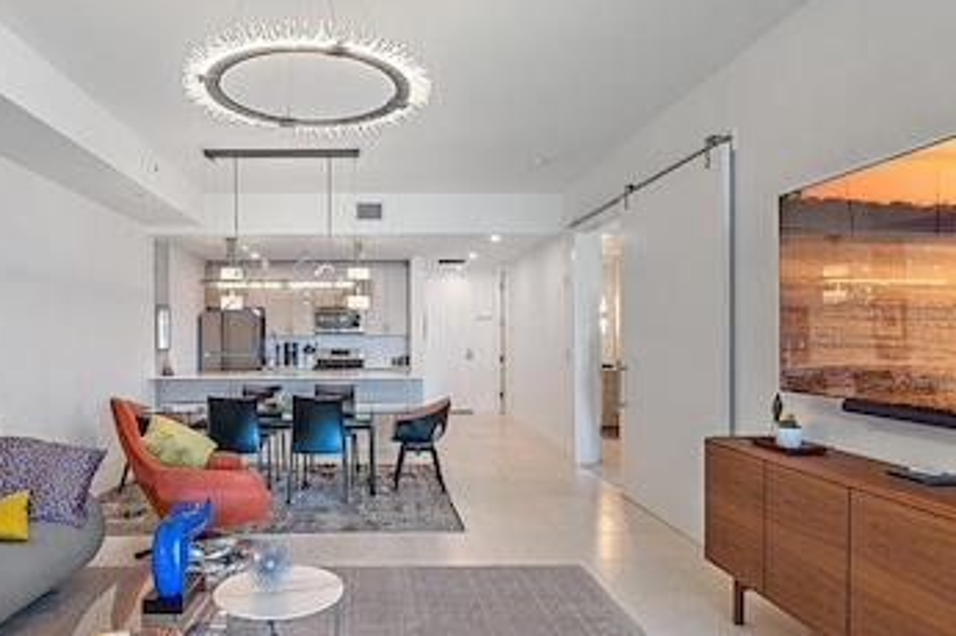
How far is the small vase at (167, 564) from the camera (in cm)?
250.4
